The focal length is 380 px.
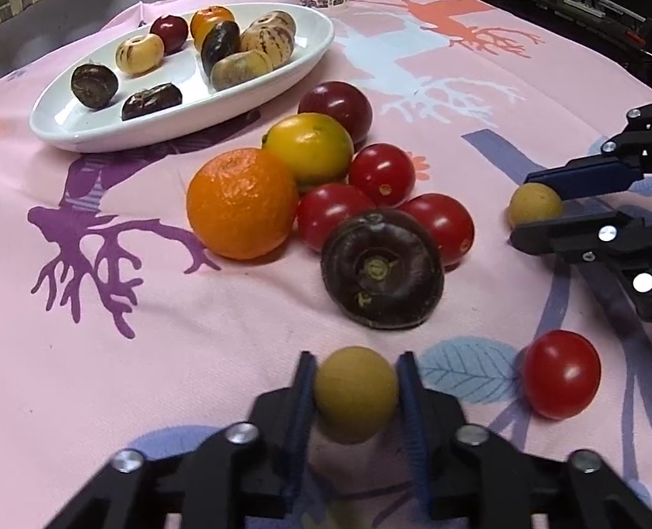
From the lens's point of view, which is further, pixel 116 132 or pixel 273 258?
pixel 116 132

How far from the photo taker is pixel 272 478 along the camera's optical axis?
6.8 centimetres

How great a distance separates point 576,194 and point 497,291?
0.217ft

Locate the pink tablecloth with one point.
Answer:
(12, 343)

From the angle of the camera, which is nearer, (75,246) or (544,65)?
(75,246)

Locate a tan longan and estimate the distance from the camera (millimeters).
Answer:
[355, 393], 99 millimeters

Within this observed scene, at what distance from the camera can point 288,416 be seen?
0.283 ft

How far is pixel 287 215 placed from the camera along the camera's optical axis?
14.6 centimetres

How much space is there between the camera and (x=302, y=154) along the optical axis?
0.526 ft

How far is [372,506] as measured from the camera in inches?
3.90

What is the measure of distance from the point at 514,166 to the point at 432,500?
184 millimetres

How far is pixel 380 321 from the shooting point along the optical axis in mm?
130

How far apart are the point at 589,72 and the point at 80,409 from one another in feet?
1.428

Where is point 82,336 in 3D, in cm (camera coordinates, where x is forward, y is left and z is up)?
(13.9, 10.6, -3.1)

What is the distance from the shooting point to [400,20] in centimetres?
32.9

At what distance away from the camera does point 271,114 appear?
0.756 feet

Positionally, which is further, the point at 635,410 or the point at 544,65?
the point at 544,65

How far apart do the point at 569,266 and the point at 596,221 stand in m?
0.035

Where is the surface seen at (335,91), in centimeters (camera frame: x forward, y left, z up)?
(18.8, -0.4, 9.1)
